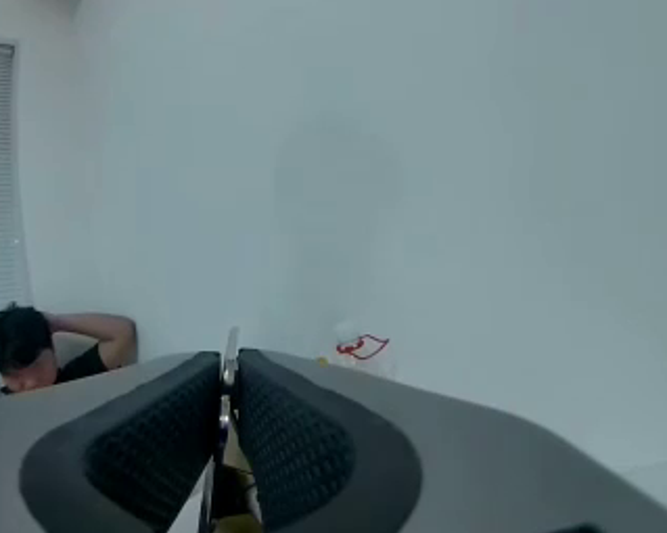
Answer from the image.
Point (496, 402) closer than 900 millimeters to the lens?
1. Yes
2. No
1.
need distance point (65, 118) to point (237, 113)
1. 2578 millimeters
2. 1527 millimeters
3. 4352 millimeters
4. 905 millimeters
4.
Which sits closer to the camera, point (427, 82) or point (343, 274), in this frame?
1. point (427, 82)
2. point (343, 274)
1.
